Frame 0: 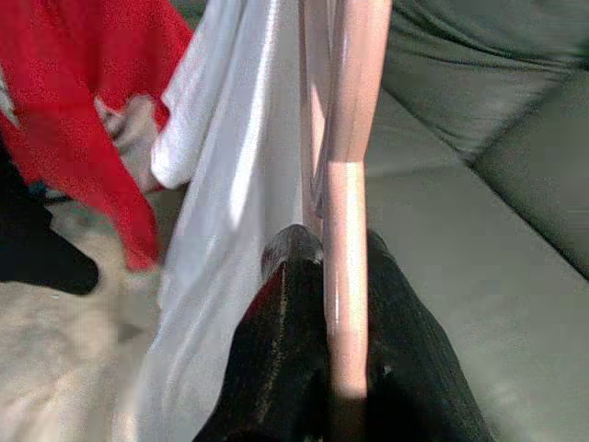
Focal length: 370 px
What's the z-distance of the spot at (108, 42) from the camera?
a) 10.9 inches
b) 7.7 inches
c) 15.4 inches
c)

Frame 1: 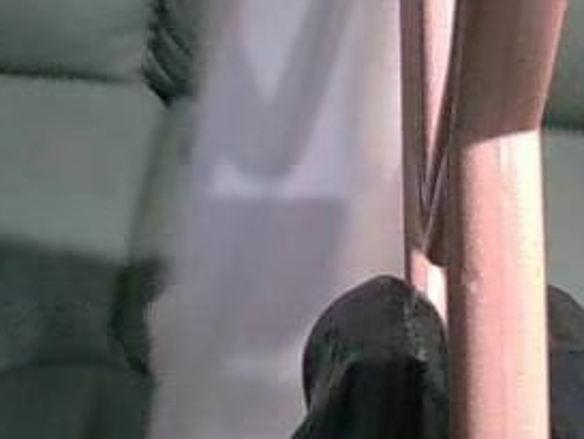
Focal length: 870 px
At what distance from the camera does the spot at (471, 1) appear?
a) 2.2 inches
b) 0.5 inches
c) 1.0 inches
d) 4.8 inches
a)

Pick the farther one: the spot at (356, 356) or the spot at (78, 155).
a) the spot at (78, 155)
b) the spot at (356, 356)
a)

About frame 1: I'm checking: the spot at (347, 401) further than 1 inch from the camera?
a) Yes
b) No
a)

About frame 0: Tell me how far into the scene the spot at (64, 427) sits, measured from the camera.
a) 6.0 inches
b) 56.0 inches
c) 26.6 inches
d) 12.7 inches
c)

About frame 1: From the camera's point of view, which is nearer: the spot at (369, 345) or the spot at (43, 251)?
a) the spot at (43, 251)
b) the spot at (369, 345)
b)

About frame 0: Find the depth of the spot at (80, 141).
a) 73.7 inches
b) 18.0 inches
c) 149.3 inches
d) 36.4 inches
b)

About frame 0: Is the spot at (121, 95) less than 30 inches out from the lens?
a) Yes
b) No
a)

